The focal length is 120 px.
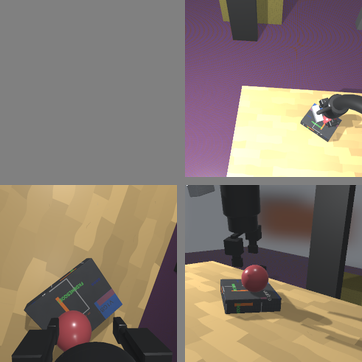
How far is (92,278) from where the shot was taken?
20.3cm

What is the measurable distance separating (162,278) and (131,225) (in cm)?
148.6

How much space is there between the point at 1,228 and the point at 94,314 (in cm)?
21.4

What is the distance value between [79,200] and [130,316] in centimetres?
26.7

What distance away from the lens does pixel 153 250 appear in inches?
10.90

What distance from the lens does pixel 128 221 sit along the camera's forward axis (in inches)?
9.73

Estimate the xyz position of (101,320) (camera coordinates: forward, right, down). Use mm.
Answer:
(219, 25, 89)

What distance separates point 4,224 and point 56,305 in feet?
0.516

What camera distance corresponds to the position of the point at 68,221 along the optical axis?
0.208 meters

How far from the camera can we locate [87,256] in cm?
22.7

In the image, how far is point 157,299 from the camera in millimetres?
1508

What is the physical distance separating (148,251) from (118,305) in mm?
142

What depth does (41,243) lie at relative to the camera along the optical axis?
0.643ft

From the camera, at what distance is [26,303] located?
0.651 ft

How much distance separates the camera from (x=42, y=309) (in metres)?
0.180

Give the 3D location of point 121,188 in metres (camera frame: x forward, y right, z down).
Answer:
(0.234, 0.064, -0.169)

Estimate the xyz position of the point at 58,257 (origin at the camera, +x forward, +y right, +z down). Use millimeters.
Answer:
(208, -55, -30)

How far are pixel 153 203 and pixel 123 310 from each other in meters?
0.243
